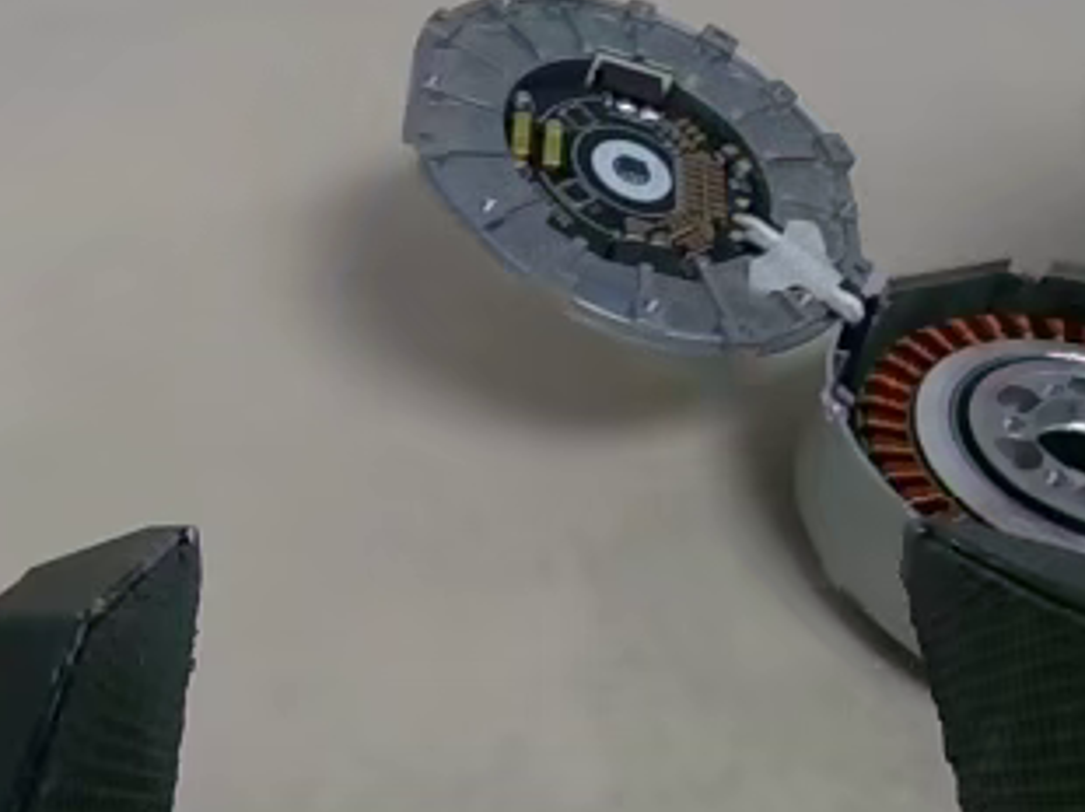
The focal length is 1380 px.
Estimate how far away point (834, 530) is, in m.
0.218
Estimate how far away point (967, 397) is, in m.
0.222
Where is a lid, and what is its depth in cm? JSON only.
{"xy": [603, 141], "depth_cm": 24.8}
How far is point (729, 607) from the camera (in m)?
0.217
